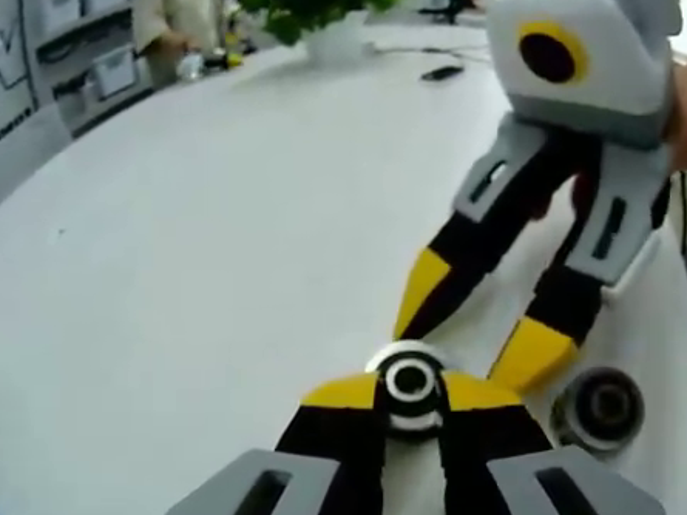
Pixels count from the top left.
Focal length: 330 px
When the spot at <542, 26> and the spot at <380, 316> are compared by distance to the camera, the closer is the spot at <542, 26>.
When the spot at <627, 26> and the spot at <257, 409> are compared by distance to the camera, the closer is the spot at <627, 26>.
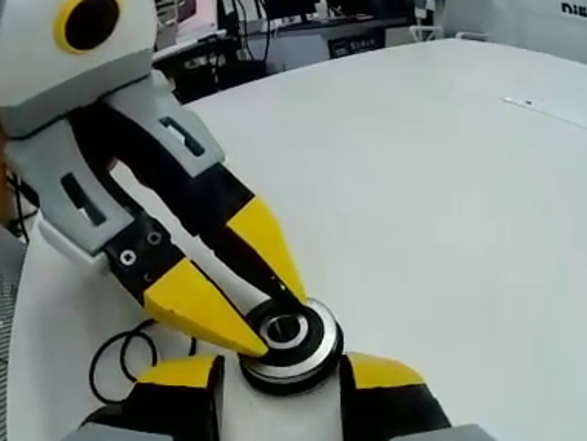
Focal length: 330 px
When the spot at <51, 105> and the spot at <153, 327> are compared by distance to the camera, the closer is the spot at <51, 105>.
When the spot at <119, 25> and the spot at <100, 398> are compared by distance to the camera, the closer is the spot at <119, 25>.
